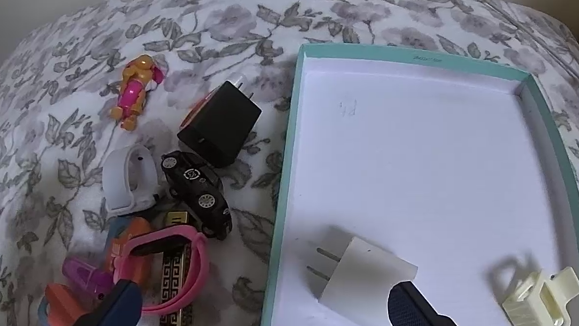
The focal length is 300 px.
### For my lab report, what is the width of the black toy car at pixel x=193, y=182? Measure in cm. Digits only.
2.8

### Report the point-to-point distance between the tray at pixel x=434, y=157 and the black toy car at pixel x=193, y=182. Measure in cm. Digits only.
17.2

